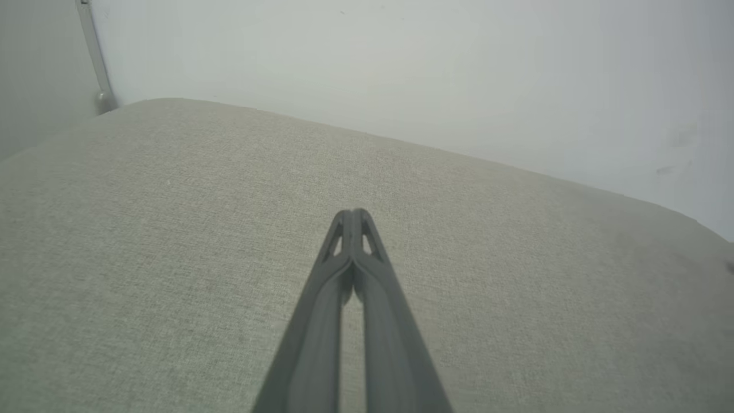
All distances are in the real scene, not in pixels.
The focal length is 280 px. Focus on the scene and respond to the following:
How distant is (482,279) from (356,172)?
192mm

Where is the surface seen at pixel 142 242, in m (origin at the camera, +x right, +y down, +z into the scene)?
(-0.179, 0.036, 0.216)

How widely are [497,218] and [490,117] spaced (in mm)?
399

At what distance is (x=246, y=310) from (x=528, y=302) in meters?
0.236

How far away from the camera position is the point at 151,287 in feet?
0.626

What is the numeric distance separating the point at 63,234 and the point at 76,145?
6.46 inches

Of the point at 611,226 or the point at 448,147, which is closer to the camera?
the point at 611,226

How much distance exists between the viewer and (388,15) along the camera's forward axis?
55.2cm

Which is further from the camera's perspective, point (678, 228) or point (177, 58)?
point (177, 58)

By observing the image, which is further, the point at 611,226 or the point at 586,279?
the point at 611,226

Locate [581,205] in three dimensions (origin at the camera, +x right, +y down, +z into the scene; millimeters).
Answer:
(326, 13, 418)

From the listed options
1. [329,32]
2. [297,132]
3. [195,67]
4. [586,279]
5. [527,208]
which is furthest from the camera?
[195,67]

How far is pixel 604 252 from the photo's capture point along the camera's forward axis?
1.081ft

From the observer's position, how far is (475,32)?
0.555 meters

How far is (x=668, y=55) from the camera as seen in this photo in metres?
0.541

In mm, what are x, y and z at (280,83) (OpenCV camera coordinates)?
(-202, -266, 647)

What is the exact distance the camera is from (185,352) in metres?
0.168

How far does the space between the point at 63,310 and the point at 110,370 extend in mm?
57

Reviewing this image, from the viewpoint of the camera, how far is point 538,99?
617 millimetres

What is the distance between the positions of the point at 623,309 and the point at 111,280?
0.442 meters

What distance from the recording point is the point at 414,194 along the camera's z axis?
344mm

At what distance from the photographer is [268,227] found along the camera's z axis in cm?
25.2

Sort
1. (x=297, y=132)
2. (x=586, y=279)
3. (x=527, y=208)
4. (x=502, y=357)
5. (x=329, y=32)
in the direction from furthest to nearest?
(x=329, y=32), (x=297, y=132), (x=527, y=208), (x=586, y=279), (x=502, y=357)
